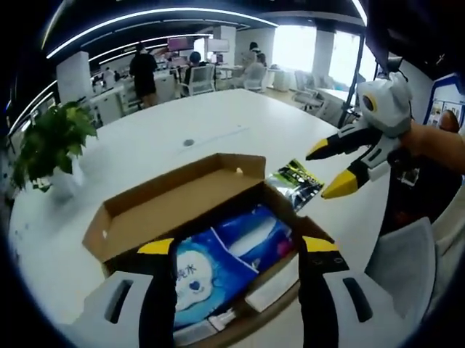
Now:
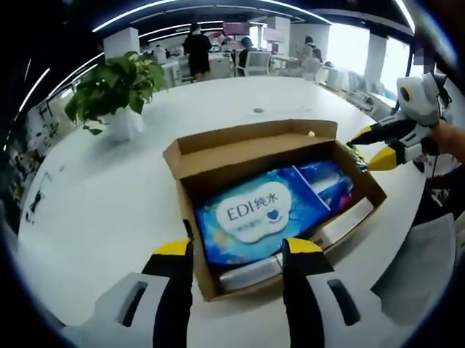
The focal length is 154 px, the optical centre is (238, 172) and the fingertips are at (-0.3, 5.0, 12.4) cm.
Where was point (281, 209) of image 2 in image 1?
[202, 281]
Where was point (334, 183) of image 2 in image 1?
[265, 236]
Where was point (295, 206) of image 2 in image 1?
[218, 273]
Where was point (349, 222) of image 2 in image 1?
[282, 286]
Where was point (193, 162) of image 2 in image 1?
[118, 233]
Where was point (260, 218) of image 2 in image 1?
[183, 289]
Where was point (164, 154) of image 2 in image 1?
[85, 236]
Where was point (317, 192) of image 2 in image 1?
[239, 255]
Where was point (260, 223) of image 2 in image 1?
[184, 294]
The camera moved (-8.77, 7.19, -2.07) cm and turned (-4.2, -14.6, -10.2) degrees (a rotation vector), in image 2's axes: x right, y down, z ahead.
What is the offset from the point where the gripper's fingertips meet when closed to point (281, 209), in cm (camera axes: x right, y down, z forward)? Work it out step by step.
In image 1: (202, 281)
Lens distortion: too large to triangulate
Depth ~ 20.4 cm
Right of the camera ~ 6.0 cm
Down from the camera ~ 5.2 cm
Offset = (right, down, depth) - fingertips = (6.0, 5.2, 20.4) - (-0.3, 5.0, 12.4) = (6.3, 0.2, 8.0) cm
Between the fingers? no
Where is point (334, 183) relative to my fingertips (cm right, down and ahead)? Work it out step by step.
In image 1: (265, 236)
Lens distortion: noticeable, but triangulation still works here
Without the rotation = (265, 236) rotated by (4.2, 14.6, 10.2) degrees = (295, 235)
Disparity in y = 235 - 183 = 52 px
Pixels from centre = 235 - 172 = 63 px
Depth = (focal length * move down - pixels from centre * move ahead) / disparity = (154 * 7.19 - 63 * (-2.07)) / 52 = (1107.26 - (-130.41)) / 52 = 1237.67 / 52 = 23.8 cm
Right of the camera ~ 17.4 cm
Down from the camera ~ 1.9 cm
Offset = (right, down, depth) - fingertips = (17.4, 1.9, 23.8) - (-0.3, 5.0, 12.4) = (17.7, -3.1, 11.4) cm
Between the fingers? no
